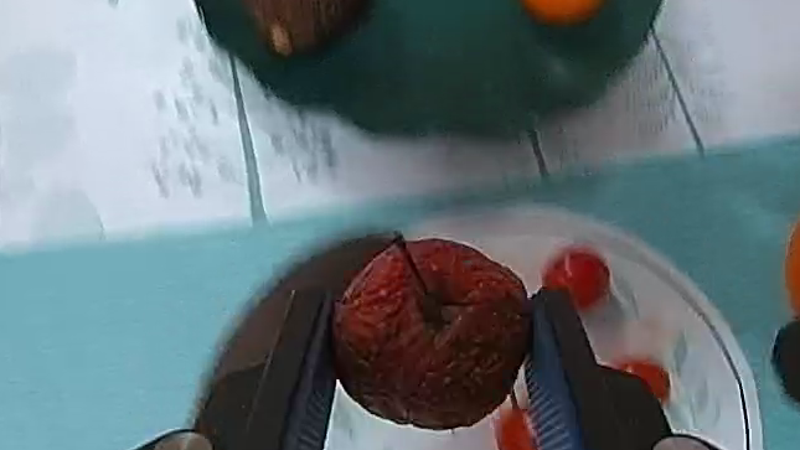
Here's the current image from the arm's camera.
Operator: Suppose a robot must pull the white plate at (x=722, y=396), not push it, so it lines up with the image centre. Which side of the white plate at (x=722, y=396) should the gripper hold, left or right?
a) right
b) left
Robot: b
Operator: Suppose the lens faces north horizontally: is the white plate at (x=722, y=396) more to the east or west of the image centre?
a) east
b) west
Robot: a
